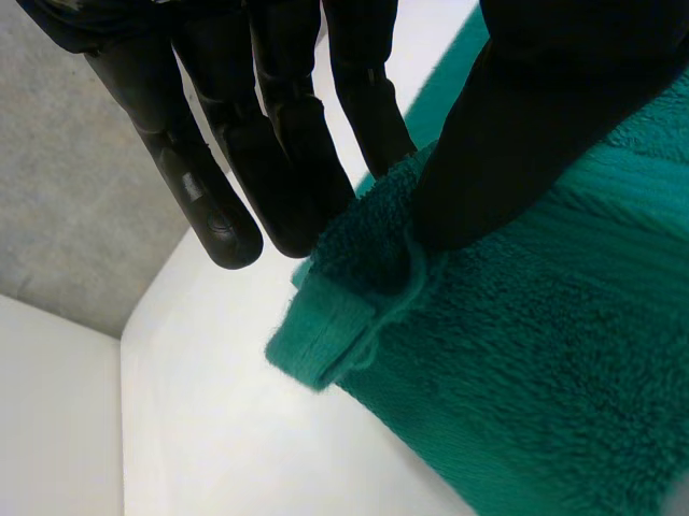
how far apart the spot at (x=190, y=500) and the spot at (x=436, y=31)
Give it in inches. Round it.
17

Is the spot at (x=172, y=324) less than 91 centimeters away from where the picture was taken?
Yep.

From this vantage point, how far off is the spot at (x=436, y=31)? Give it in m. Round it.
0.38

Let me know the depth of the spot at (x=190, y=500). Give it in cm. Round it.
29

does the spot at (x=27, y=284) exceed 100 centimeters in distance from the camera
Nope.

